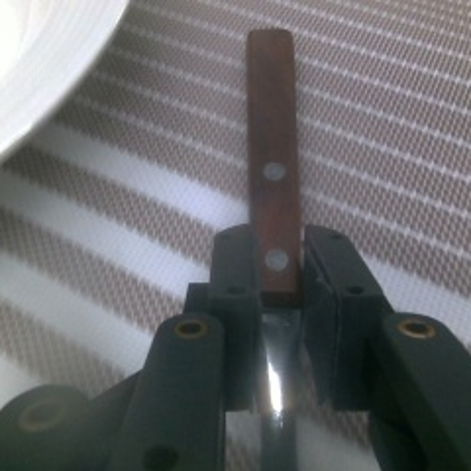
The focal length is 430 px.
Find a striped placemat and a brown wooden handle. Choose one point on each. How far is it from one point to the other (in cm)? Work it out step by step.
Striped placemat: at (14, 297), depth ≈ 11.4 cm
Brown wooden handle: at (271, 112), depth ≈ 10.8 cm
Offset across the image ≈ 8.3 cm
Depth offset = 11.4 − 10.8 = 0.6 cm
Straight-line distance = √(offset across the image² + depth offset²) = √(8.3² + 0.6²) = 8.3 cm
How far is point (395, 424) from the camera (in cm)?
6.4
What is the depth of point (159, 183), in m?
0.13
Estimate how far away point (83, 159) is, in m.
0.13
